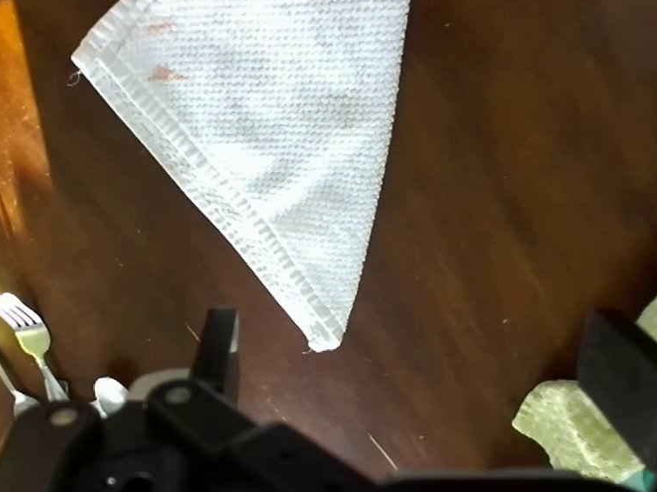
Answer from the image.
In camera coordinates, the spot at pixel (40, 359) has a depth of 50.3 centimeters.
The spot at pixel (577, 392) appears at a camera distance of 43.9 centimeters.
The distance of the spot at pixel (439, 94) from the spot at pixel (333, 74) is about 6.7 centimeters.
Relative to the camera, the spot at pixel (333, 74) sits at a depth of 39.6 centimeters.
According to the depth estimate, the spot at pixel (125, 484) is 11.0 centimeters from the camera.
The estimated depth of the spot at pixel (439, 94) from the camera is 40.2 centimeters.
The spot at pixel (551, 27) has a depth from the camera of 38.2 centimeters.
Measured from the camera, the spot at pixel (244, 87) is 40.4 centimeters away.
